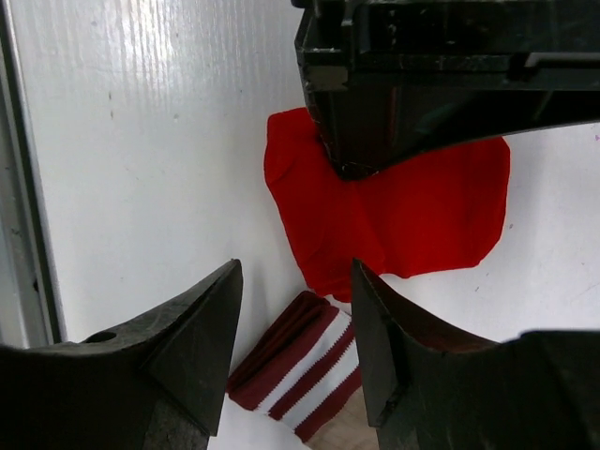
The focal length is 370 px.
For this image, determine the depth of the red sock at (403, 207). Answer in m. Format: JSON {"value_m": 0.178}
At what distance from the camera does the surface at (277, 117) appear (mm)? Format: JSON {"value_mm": 155}
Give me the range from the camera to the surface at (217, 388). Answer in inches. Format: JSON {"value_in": 4.3}
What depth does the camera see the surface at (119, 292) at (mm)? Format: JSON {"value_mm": 177}
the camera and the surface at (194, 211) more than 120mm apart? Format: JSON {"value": true}
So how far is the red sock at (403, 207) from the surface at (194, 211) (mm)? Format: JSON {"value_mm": 100}
